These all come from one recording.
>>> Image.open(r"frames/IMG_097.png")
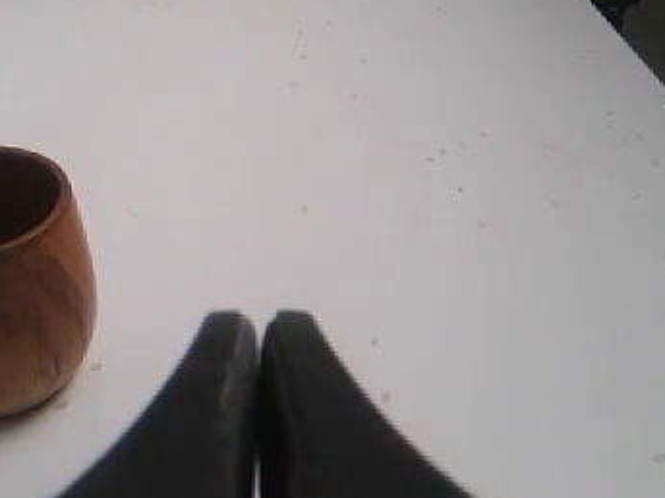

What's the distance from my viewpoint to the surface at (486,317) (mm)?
400
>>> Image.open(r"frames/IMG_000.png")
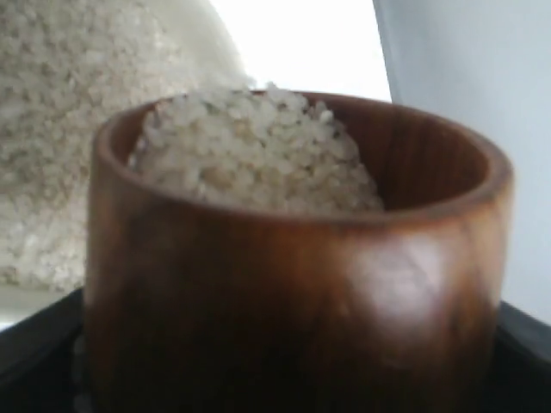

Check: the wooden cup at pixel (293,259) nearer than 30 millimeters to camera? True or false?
false
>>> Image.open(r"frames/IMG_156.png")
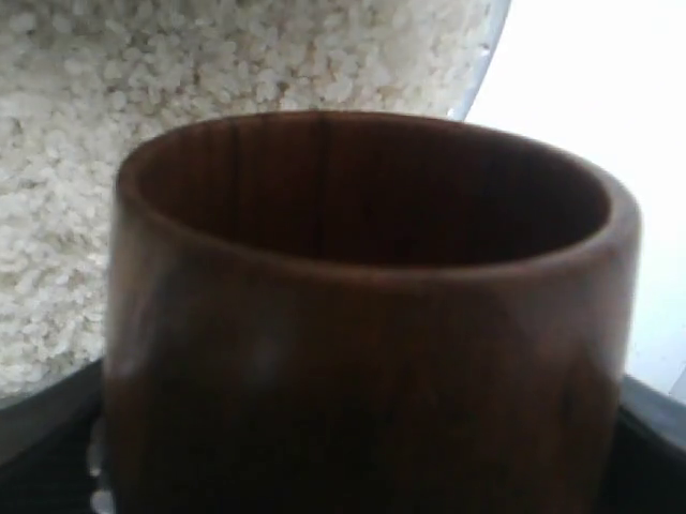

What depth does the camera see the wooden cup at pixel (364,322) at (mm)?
55
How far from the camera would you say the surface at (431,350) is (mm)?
56
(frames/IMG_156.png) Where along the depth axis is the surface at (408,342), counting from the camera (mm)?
55
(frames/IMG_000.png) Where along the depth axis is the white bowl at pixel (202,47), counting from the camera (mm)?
166
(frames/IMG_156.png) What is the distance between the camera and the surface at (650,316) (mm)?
406
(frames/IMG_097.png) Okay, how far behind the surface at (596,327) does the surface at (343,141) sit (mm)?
100
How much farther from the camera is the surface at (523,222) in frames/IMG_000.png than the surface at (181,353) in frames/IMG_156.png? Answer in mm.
305
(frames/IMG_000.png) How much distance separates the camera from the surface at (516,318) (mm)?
80
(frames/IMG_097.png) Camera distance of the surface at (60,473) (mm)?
326
